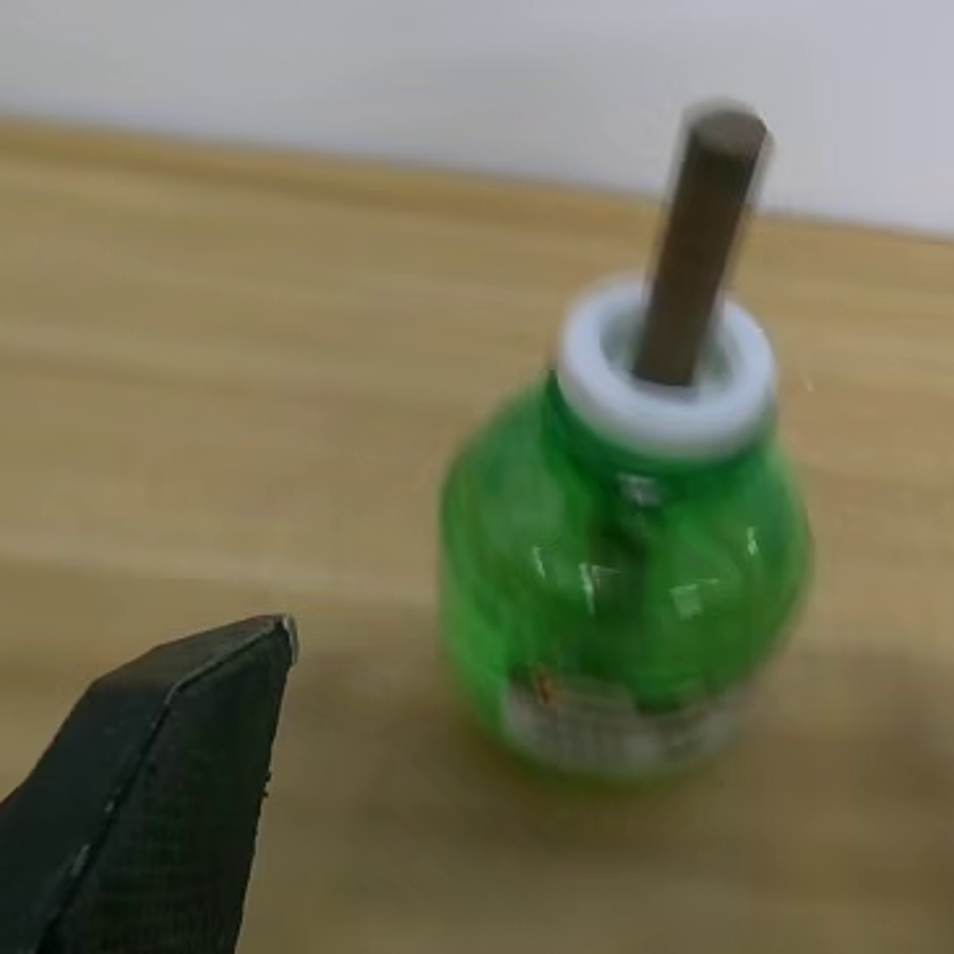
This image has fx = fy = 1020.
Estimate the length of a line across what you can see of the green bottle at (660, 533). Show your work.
Physical size ≈ 4.0 cm
Opposite edges: (441, 533), (806, 533)
Size in pixels = 806 − 441 = 365 px
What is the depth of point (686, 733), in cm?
11.3
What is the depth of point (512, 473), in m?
0.10
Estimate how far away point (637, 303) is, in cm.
9.8
